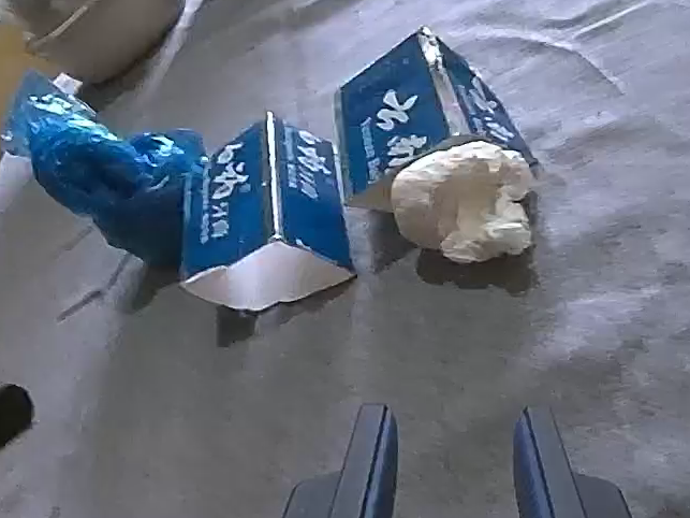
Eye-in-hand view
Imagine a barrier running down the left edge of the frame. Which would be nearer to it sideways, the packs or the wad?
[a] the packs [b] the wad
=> [a]
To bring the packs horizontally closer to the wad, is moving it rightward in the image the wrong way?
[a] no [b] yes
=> [a]
